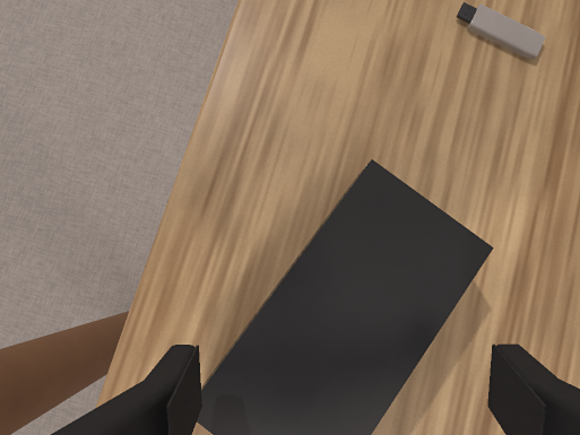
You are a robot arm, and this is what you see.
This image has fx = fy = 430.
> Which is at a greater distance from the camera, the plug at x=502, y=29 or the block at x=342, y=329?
the plug
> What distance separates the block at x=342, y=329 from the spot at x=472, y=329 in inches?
2.8 in
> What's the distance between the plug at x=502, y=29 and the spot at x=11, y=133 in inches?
45.2 in
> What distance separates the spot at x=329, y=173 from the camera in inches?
7.5 in
